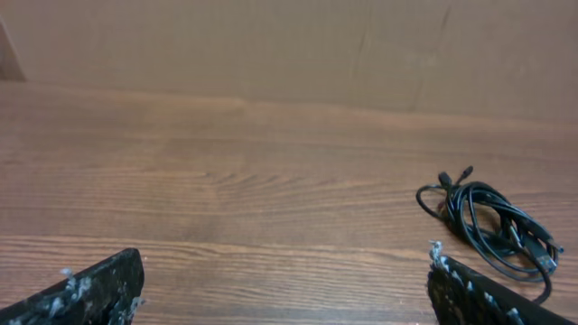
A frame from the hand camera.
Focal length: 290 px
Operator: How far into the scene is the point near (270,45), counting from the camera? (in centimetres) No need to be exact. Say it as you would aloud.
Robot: Fifty-six centimetres.
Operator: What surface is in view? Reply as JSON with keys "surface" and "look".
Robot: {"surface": "tabletop", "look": "brown wood grain"}
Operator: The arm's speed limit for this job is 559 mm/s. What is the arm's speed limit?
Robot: 559 mm/s
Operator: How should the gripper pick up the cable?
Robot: Grasp the whole bundle gently.
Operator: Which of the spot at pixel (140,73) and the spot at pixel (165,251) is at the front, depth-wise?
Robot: The spot at pixel (165,251).
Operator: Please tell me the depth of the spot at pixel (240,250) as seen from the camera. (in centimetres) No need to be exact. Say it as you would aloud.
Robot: Thirty-two centimetres.
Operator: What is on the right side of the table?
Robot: It is a coiled dark cable.
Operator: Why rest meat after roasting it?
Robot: So it keeps its juices.
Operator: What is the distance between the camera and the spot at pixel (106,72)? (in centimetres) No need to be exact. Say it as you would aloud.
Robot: Fifty-eight centimetres.
